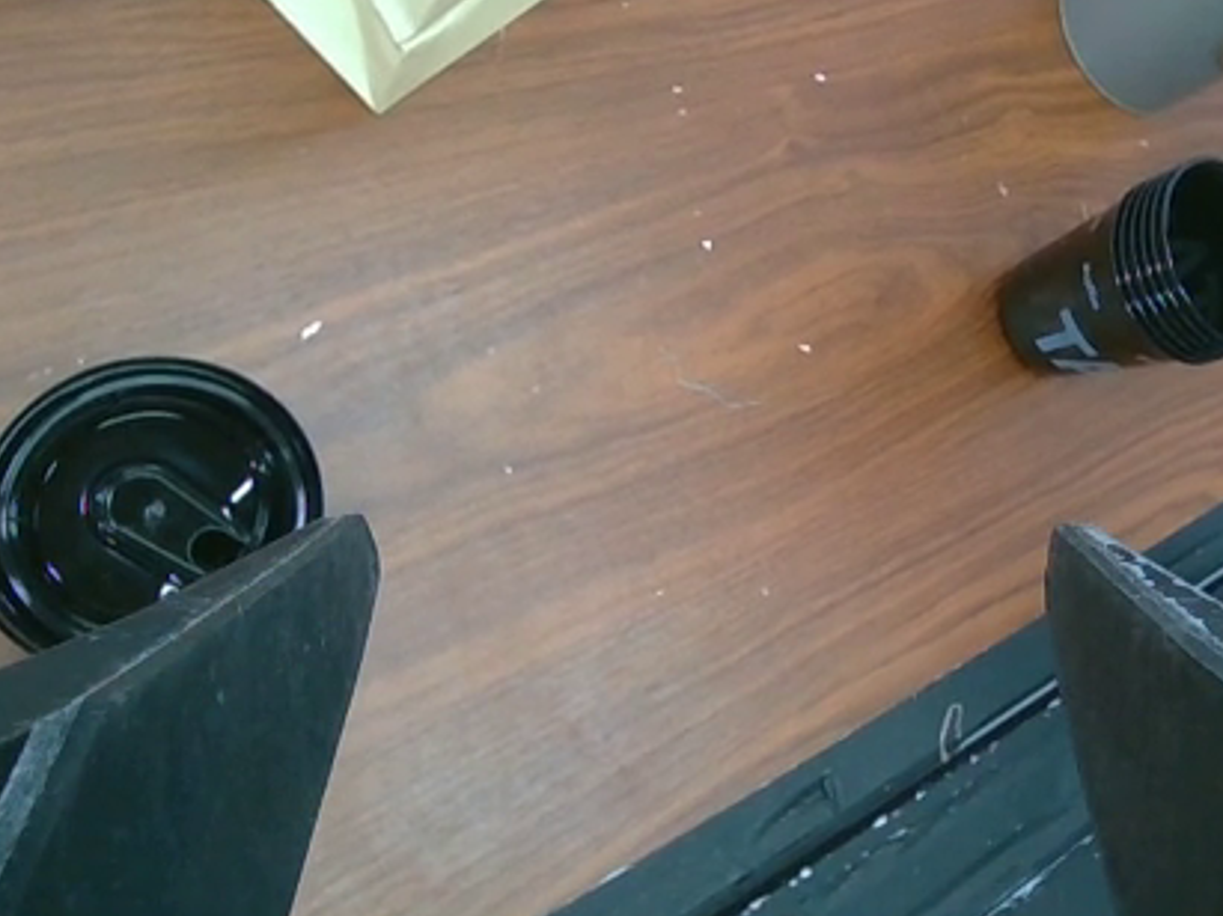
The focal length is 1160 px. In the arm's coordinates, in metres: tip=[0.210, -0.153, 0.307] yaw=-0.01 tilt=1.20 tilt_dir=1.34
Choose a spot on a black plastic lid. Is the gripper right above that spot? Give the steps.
Black plastic lid: pixel (144, 471)
Going straight down, the gripper lands at: (306, 639)
Error right in the image ≈ -0.058 m
Error up in the image ≈ 0.044 m
Image right, in the arm's axes = (cos(yaw), sin(yaw)) = (cos(-0.01), sin(-0.01)) = (1.000, -0.010)
Image up, in the arm's axes = (-sin(yaw), cos(yaw)) = (0.010, 1.000)
Move = error right · image right + error up · image up = -0.058 · (1.000, -0.010) + 0.044 · (0.010, 1.000) = (-0.058, 0.045) m
Goal = tip + move = (0.210, -0.153) + (-0.058, 0.045) = (0.152, -0.108) m
Distance to move = √((-0.058)² + 0.045²) = 0.073 m
Lined up (within 0.02 m)? 0.073 ≥ 0.02, so no
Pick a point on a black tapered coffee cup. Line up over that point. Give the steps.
Black tapered coffee cup: pixel (1170, 245)
Going straight down, the gripper lands at: (306, 639)
Error right in the image ≈ 0.320 m
Error up in the image ≈ 0.172 m
Image right, in the arm's axes = (cos(yaw), sin(yaw)) = (cos(-0.01), sin(-0.01)) = (1.000, -0.010)
Image up, in the arm's axes = (-sin(yaw), cos(yaw)) = (0.010, 1.000)
Move = error right · image right + error up · image up = 0.320 · (1.000, -0.010) + 0.172 · (0.010, 1.000) = (0.322, 0.169) m
Goal = tip + move = (0.210, -0.153) + (0.322, 0.169) = (0.532, 0.016) m
Distance to move = √(0.322² + 0.169²) = 0.364 m
Lined up to begin with (within 0.02 m)? 0.364 ≥ 0.02, so no
